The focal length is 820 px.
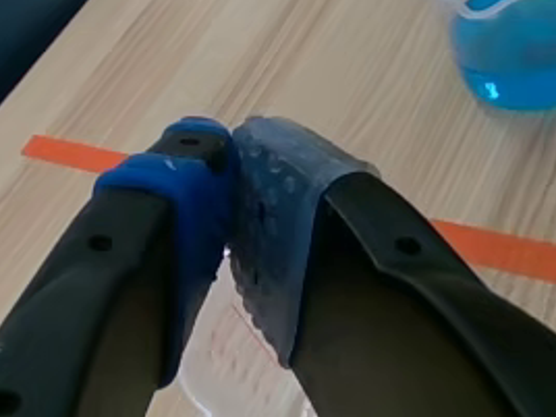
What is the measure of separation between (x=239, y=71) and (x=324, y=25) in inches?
2.50

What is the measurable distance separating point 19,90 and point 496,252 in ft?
1.335

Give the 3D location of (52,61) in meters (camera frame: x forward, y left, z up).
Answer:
(0.645, 0.183, 0.121)

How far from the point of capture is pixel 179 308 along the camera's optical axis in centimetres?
11.0

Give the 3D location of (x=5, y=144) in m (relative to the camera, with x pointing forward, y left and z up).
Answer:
(0.594, 0.205, 0.048)

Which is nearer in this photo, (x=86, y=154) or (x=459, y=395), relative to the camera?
(x=459, y=395)

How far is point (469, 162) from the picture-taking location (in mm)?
432

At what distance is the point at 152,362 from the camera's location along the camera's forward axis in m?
0.103

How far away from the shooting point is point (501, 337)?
0.261 ft

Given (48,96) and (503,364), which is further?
(48,96)

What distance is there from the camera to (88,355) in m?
0.073

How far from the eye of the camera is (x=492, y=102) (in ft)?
1.423

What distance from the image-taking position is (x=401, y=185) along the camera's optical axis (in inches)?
17.24

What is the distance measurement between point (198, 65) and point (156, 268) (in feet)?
1.601

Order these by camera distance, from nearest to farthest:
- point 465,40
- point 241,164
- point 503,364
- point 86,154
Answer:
point 503,364 → point 241,164 → point 465,40 → point 86,154

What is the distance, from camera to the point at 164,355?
10.9cm

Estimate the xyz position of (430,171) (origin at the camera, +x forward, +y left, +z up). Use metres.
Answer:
(0.438, -0.077, 0.020)

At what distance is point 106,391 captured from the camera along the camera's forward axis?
0.261ft

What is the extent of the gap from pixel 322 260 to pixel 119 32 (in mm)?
567

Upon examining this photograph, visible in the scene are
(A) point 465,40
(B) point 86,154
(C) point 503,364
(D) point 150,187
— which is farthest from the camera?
(B) point 86,154

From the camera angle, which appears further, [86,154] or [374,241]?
[86,154]

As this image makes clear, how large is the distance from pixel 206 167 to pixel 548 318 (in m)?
0.284
